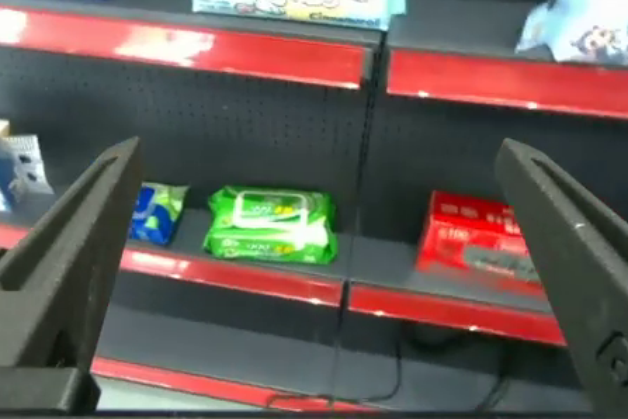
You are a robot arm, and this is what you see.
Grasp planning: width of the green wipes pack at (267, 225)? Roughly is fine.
113 millimeters
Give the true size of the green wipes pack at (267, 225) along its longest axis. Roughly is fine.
184 millimeters
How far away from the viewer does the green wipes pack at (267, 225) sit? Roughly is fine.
706 millimeters
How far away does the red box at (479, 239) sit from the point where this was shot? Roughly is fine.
664 millimeters
